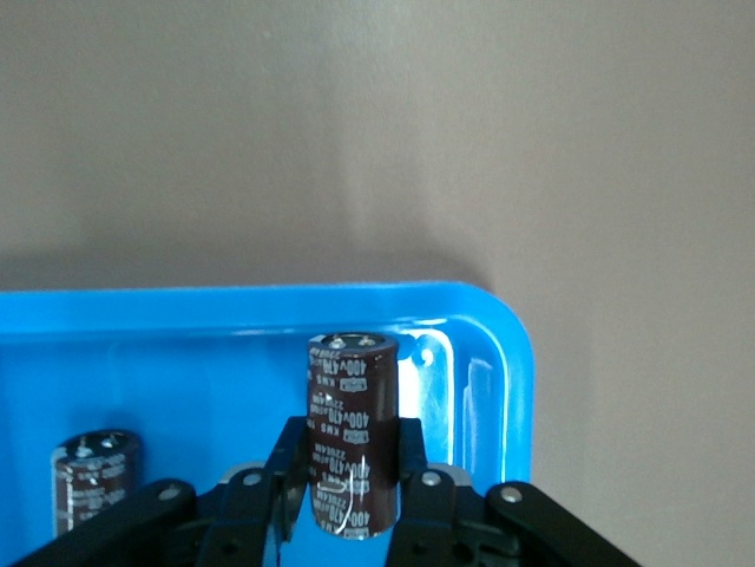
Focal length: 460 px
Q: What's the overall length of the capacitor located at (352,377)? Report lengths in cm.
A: 6.3
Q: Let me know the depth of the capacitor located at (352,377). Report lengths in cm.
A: 13.4
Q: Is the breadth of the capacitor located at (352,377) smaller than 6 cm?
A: yep
